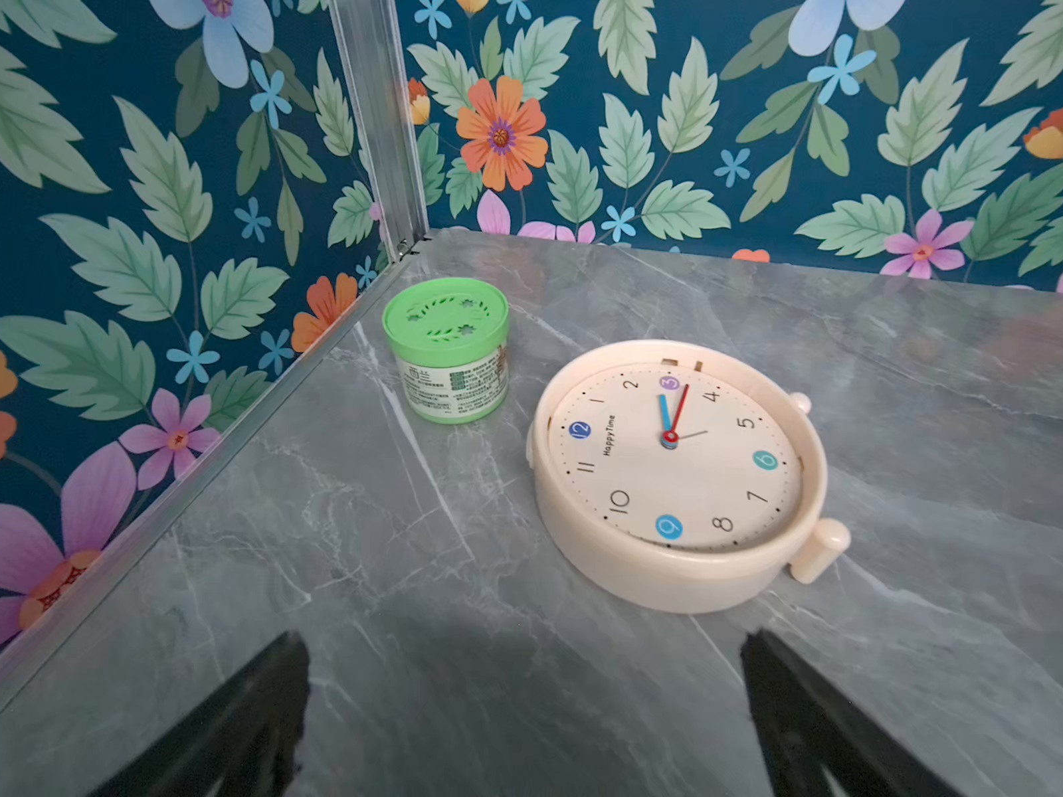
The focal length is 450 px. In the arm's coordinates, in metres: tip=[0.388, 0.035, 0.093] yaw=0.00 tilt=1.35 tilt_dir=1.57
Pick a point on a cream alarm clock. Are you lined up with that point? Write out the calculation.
Cream alarm clock: pixel (676, 455)
Where the gripper would land if lowered vertically: (538, 769)
Gap right in the picture ≈ 0.063 m
Gap up in the picture ≈ 0.100 m
Picture right, in the arm's axes = (cos(yaw), sin(yaw)) = (cos(0.00), sin(0.00)) = (1.000, 0.000)
Picture up, in the arm's axes = (-sin(yaw), cos(yaw)) = (0.000, 1.000)
Move = gap right * picture right + gap up * picture up = 0.063 * (1.000, 0.000) + 0.100 * (0.000, 1.000) = (0.063, 0.100) m
Target = tip + move = (0.388, 0.035) + (0.063, 0.100) = (0.451, 0.135) m
Distance to move = sqrt(0.063^2 + 0.100^2) = 0.118 m
Lined up (within 0.02 m)? 0.118 >= 0.02, so no
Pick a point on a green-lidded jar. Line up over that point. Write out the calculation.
Green-lidded jar: pixel (446, 319)
Where the gripper would land if lowered vertically: (538, 769)
Gap right in the picture ≈ -0.050 m
Gap up in the picture ≈ 0.174 m
Picture right, in the arm's axes = (cos(yaw), sin(yaw)) = (cos(0.00), sin(0.00)) = (1.000, 0.000)
Picture up, in the arm's axes = (-sin(yaw), cos(yaw)) = (0.000, 1.000)
Move = gap right * picture right + gap up * picture up = -0.050 * (1.000, 0.000) + 0.174 * (0.000, 1.000) = (-0.050, 0.174) m
Target = tip + move = (0.388, 0.035) + (-0.050, 0.174) = (0.338, 0.209) m
Distance to move = sqrt((-0.050)^2 + 0.174^2) = 0.181 m
Lined up before moving (within 0.02 m)? 0.181 >= 0.02, so no
